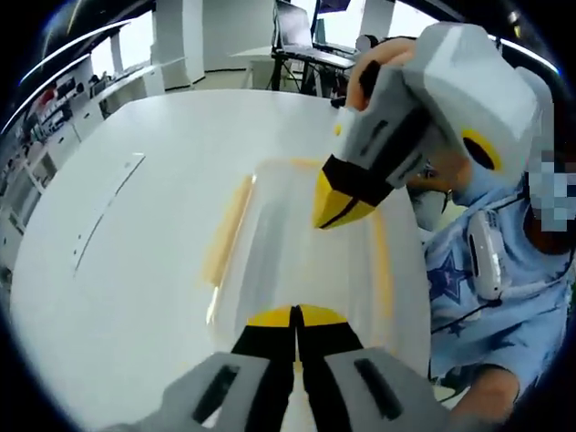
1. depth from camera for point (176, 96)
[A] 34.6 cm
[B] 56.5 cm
[B]
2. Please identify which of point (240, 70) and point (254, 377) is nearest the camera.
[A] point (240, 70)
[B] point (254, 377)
[B]
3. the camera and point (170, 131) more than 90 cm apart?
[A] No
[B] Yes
[A]
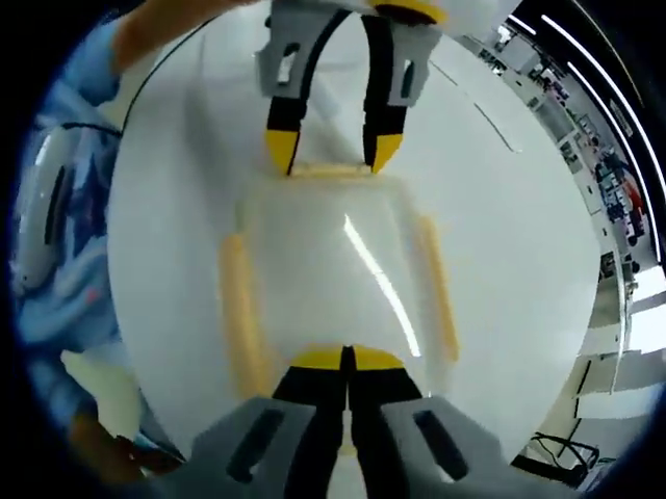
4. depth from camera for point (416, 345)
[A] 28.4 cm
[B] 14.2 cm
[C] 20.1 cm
[B]
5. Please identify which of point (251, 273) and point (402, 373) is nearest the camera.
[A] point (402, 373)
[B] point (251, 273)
[A]
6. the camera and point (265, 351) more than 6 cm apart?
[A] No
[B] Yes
[B]
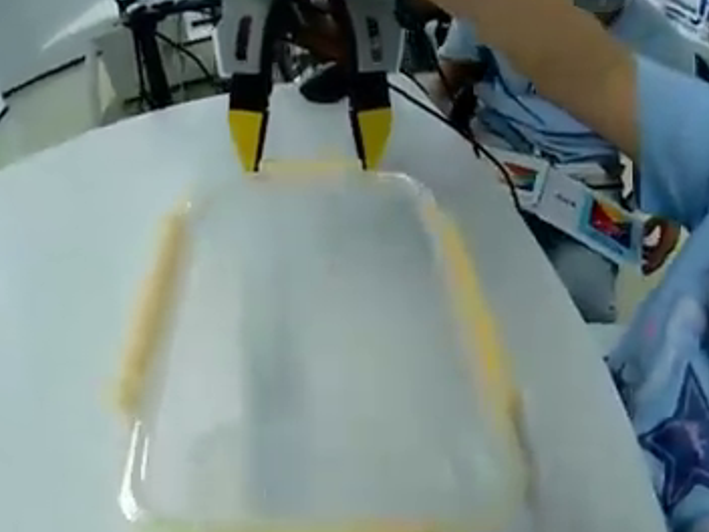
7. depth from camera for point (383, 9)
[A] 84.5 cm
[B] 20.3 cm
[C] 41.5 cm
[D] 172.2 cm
[B]
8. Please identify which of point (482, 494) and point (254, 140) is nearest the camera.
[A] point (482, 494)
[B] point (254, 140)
[A]
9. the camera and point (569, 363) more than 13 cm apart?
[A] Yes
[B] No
[A]
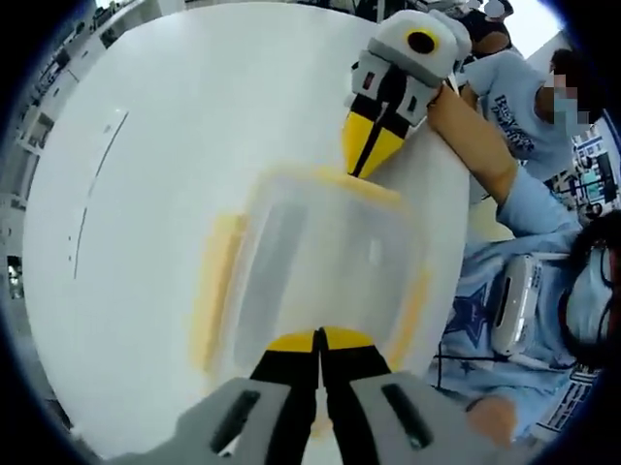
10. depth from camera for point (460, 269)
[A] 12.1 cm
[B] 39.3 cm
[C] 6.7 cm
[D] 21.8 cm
[D]
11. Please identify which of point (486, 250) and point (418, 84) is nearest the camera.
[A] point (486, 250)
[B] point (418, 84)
[B]
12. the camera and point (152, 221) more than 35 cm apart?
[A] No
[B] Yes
[A]
